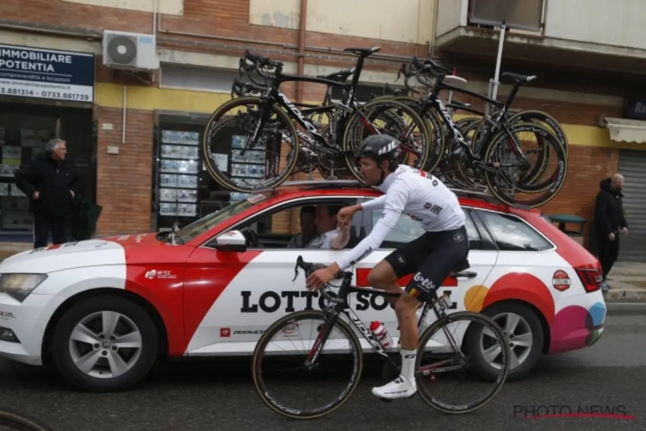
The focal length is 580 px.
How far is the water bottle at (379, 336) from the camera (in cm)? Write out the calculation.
Edges: (372, 321), (389, 348)
Actual size ~ 22.3 cm
Size in the image = sqrt((389 - 372)**2 + (348 - 321)**2) = 32 px
Distance from the camera = focal length * actual size / size in the image = 580 * 22.3 / 32 = 404.2 cm
